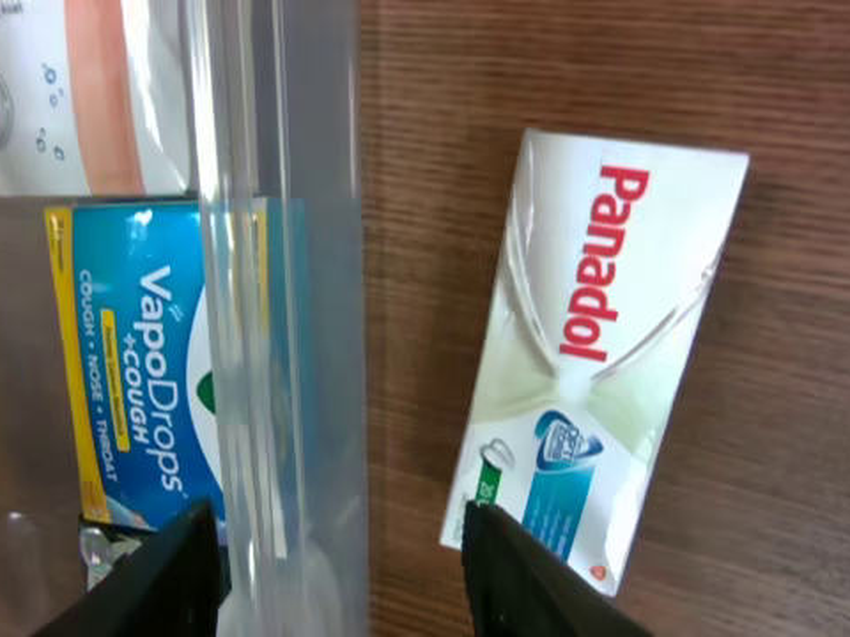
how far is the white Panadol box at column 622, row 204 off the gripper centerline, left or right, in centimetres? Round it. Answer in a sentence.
Laterally, the white Panadol box at column 622, row 204 lies away from the gripper tips by 6 centimetres to the right.

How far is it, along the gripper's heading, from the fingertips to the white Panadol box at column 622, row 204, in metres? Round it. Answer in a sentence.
In the gripper's forward direction, the gap from the tips to the white Panadol box at column 622, row 204 measures 0.06 metres.

